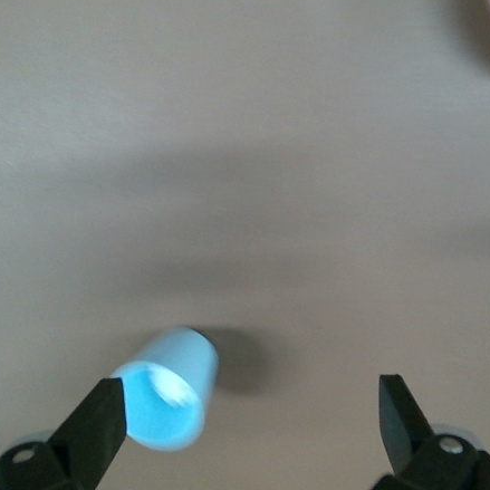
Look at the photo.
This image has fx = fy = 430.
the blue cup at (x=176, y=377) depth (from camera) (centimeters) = 34
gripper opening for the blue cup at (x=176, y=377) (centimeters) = 8
